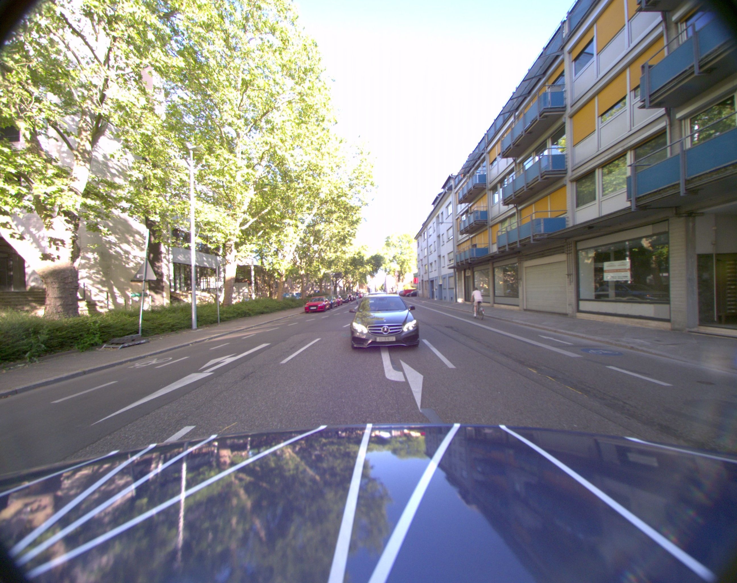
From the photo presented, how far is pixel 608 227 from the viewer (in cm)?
903

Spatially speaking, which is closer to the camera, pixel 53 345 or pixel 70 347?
pixel 53 345

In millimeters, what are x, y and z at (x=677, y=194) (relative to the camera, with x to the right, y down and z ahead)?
(7344, -2376, 6174)

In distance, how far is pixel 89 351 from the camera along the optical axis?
26.0 feet

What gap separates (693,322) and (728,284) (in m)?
1.27

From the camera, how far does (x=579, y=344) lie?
25.5 ft

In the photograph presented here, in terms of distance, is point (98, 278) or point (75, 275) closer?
point (75, 275)

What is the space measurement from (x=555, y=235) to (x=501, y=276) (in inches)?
331

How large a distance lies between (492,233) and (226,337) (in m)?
18.4

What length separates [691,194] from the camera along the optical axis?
5878mm

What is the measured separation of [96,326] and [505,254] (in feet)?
62.2

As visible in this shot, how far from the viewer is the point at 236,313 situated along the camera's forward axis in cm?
1619

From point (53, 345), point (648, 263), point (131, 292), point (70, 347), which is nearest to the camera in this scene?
point (53, 345)

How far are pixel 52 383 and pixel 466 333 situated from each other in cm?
1149

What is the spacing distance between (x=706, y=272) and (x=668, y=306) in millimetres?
1180

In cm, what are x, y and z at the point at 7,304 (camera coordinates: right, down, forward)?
(-1630, 47, 1164)

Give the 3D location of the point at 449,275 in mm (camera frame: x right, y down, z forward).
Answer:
(9465, -2181, 30723)

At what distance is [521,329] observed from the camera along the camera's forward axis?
34.9 feet

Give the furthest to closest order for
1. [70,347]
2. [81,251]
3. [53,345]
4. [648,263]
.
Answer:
[648,263] > [81,251] > [70,347] > [53,345]

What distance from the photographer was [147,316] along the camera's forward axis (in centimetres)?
1137

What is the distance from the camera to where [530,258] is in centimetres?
1453

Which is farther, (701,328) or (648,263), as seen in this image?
(648,263)

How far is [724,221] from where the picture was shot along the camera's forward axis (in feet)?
24.1
